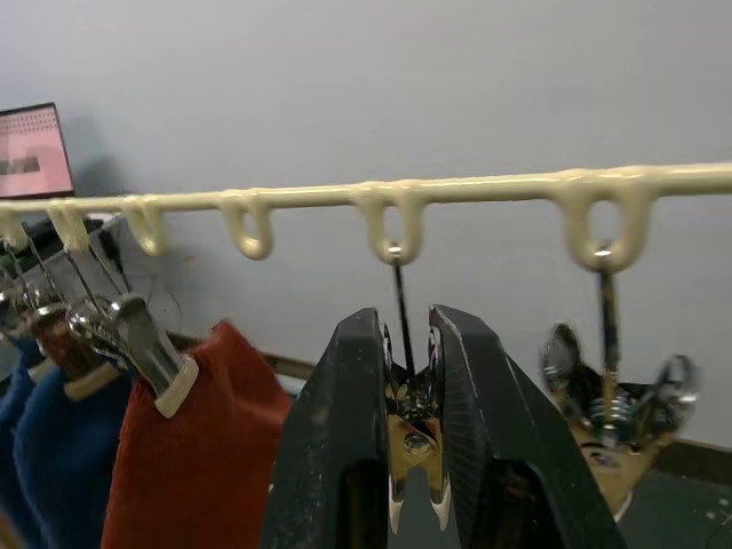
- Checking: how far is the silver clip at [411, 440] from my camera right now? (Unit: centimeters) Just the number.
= 10.5
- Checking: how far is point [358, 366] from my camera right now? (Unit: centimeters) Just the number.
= 7.3
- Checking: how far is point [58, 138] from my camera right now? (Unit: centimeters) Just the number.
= 96.7
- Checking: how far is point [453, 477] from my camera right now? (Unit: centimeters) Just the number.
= 7.1
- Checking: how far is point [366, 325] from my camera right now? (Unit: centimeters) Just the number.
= 8.3
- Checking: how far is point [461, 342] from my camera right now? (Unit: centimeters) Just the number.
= 8.0
